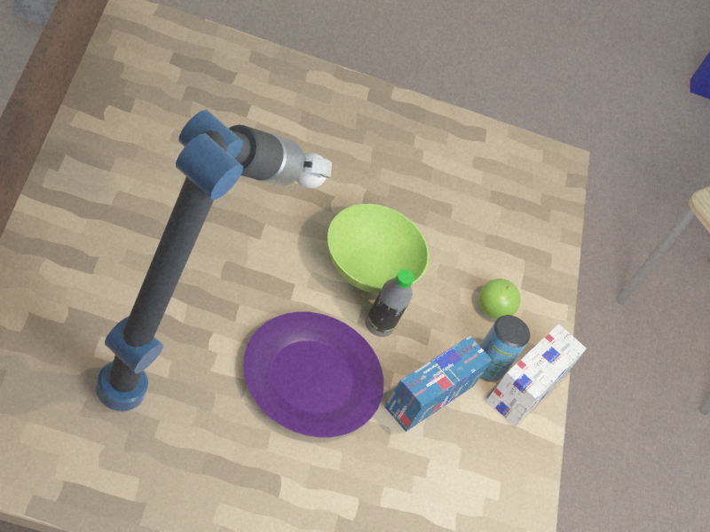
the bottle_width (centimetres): 5
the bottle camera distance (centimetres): 226
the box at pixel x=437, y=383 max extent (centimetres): 19
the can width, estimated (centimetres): 7
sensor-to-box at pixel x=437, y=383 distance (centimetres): 220
